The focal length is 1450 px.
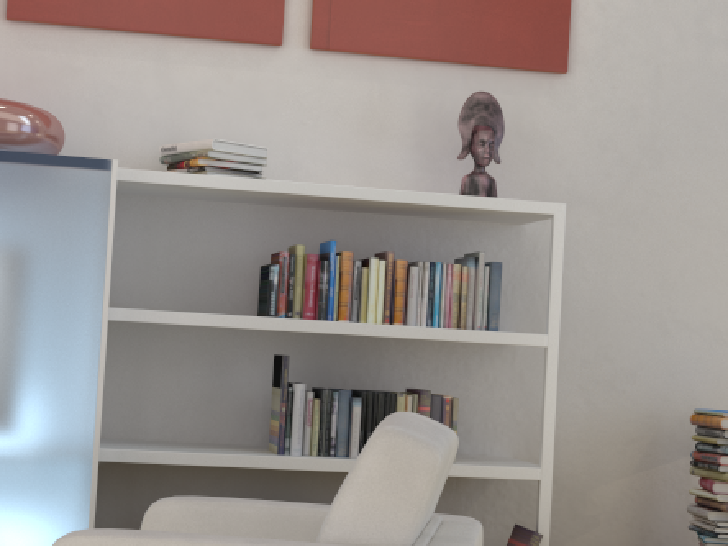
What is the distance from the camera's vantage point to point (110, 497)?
5195mm

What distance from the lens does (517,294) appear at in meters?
5.57

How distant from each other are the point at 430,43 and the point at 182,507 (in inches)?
91.0

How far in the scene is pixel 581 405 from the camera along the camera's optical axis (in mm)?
5611

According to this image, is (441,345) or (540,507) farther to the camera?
(441,345)

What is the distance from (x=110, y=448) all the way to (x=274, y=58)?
159 cm

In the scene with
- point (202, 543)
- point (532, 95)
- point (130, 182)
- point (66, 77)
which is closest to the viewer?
point (202, 543)

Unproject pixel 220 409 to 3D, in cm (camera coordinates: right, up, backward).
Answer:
(-53, -50, -529)

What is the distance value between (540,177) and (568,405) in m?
0.88

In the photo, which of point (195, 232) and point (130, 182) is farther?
point (195, 232)

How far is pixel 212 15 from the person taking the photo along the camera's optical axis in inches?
209

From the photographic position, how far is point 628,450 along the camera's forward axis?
5.65 metres

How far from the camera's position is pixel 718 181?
5777 mm

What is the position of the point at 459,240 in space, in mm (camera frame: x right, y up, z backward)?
(361, 124, -5526)

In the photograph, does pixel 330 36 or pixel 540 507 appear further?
pixel 330 36

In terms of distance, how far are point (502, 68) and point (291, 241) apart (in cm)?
106

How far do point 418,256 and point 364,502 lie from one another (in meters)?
2.37

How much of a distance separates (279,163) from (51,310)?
3.99 feet

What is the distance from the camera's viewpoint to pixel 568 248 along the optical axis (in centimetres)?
563

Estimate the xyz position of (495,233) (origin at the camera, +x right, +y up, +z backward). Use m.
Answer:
(0.50, 0.15, -5.56)

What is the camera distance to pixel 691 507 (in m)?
5.44

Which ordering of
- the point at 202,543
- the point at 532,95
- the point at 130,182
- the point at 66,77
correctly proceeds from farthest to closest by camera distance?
the point at 532,95
the point at 66,77
the point at 130,182
the point at 202,543

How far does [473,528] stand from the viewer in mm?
3613
